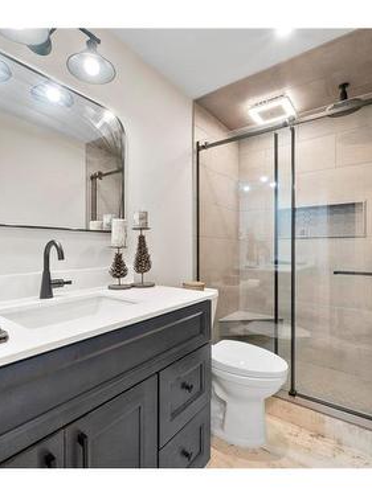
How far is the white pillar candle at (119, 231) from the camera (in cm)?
146.3
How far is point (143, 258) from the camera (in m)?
1.59
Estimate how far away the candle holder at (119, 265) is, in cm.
148.7
